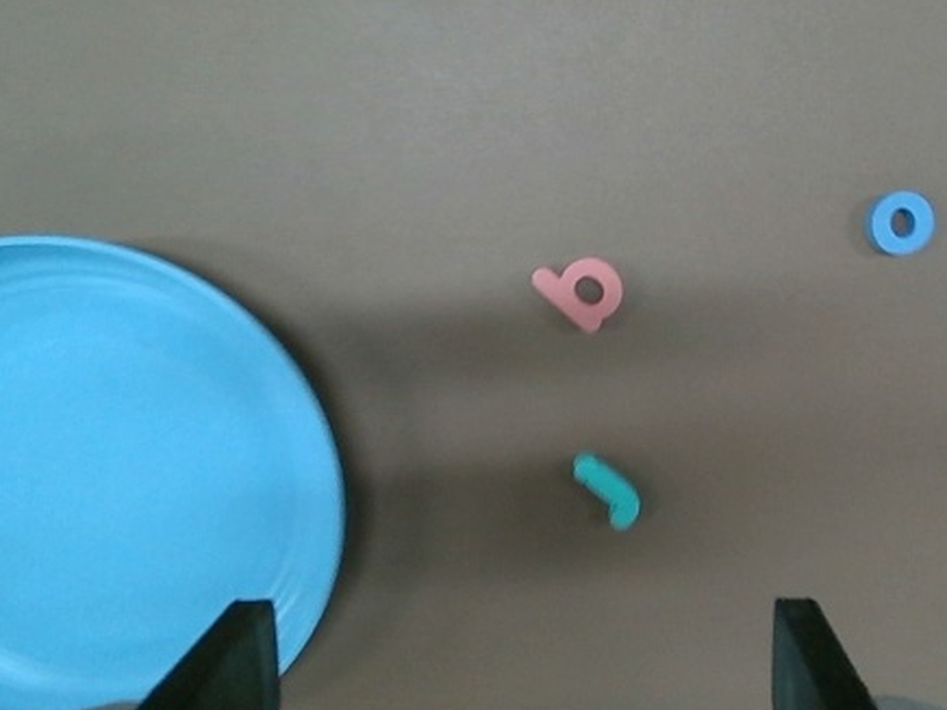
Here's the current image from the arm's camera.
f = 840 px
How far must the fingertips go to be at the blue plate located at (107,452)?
0.228 metres

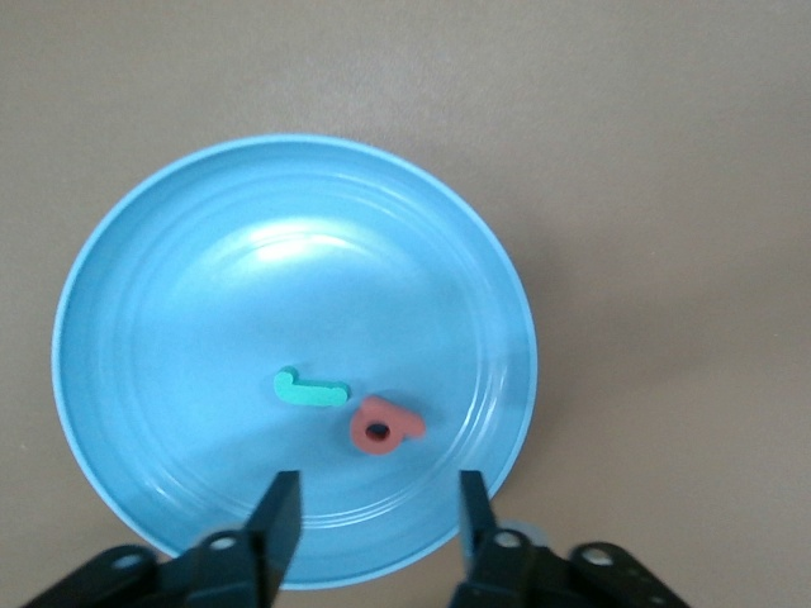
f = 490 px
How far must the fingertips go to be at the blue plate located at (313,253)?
0.105 metres

